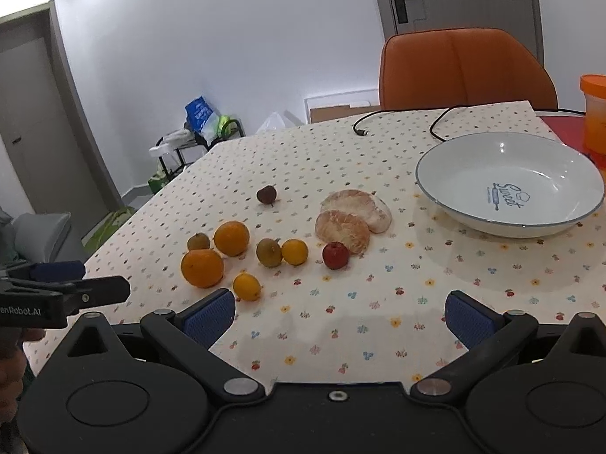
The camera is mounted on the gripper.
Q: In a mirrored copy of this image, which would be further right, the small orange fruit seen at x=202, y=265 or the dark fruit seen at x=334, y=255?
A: the small orange fruit
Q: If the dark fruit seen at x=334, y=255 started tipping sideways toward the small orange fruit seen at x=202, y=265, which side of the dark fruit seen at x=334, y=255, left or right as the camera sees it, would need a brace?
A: left
